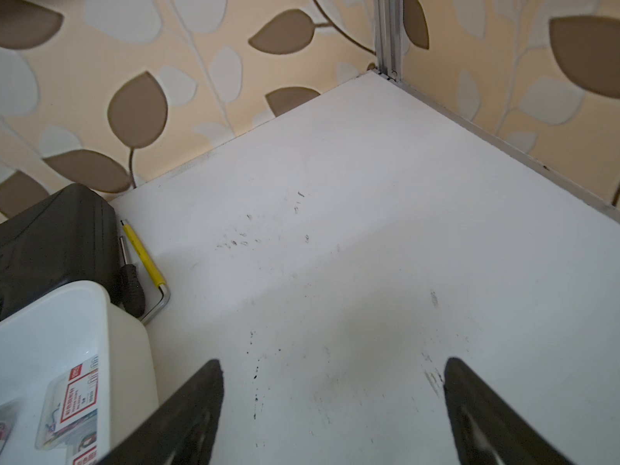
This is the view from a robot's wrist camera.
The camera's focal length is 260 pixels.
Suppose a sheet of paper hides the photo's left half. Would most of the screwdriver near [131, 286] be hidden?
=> yes
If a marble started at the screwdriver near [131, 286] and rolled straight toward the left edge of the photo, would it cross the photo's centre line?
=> no
